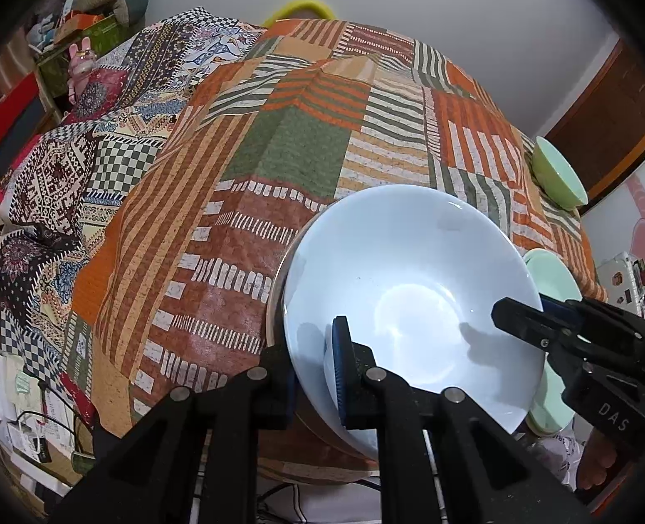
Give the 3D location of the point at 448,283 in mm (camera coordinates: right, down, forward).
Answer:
(83, 14, 154)

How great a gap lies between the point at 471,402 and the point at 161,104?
641mm

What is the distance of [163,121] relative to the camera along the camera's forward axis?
0.343 meters

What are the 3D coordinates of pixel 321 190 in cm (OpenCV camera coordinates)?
(-0.1, -5.7, 19.7)

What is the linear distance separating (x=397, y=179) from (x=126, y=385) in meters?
0.286

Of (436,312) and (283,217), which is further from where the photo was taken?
(283,217)

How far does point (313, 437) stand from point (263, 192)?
0.172m

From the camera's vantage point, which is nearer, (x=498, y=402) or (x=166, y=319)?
(x=498, y=402)

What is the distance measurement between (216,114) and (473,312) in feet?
1.202

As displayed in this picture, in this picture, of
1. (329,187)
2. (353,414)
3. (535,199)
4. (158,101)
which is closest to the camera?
(353,414)

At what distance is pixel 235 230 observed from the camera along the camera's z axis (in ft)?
0.555

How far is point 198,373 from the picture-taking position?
0.431 feet

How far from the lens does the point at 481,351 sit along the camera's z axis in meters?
0.132

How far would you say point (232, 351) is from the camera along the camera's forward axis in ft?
0.464

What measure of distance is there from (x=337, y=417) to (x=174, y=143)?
406 millimetres

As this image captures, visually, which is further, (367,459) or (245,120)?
(245,120)

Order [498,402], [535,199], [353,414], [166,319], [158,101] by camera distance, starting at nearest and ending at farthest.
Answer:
1. [353,414]
2. [498,402]
3. [166,319]
4. [535,199]
5. [158,101]

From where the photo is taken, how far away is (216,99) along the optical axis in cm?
30.6

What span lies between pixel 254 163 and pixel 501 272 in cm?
20.1

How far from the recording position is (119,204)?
0.309 meters

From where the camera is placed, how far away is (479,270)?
14.4 centimetres

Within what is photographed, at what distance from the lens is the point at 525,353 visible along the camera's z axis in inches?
4.36

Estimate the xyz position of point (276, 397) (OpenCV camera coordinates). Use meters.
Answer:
(-0.014, 0.043, 0.072)
